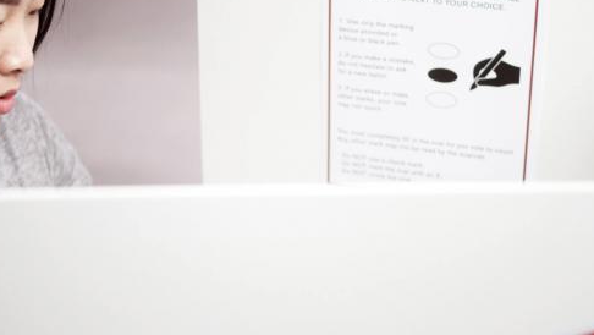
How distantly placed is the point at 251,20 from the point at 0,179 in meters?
0.34

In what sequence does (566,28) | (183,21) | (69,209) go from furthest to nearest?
1. (183,21)
2. (566,28)
3. (69,209)

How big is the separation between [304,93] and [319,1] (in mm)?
104

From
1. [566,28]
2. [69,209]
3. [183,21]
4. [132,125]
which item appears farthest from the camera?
[183,21]

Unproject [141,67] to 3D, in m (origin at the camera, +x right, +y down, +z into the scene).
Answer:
(-0.48, -0.31, 3.26)

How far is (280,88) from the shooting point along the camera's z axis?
1.16 metres

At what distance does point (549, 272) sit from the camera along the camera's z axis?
68 centimetres

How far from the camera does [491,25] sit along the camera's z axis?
3.49 feet

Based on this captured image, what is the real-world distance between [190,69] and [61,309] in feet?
8.61

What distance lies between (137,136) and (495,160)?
1895mm

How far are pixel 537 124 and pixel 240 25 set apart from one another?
1.07 feet

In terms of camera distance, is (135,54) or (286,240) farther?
(135,54)

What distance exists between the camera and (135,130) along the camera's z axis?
2.94m

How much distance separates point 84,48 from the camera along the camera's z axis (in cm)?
338

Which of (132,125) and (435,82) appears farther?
(132,125)

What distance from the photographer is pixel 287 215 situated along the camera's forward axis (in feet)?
2.13

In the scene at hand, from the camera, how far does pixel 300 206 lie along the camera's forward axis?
65 cm

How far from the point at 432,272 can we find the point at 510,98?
1.53 feet

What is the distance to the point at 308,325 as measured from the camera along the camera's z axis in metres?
0.68

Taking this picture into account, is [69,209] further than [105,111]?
No

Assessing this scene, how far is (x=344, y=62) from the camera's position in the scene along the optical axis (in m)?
1.13

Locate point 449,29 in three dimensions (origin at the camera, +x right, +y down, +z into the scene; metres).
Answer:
(0.15, -0.14, 1.07)

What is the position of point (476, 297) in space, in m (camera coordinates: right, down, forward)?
(0.11, 0.08, 0.69)
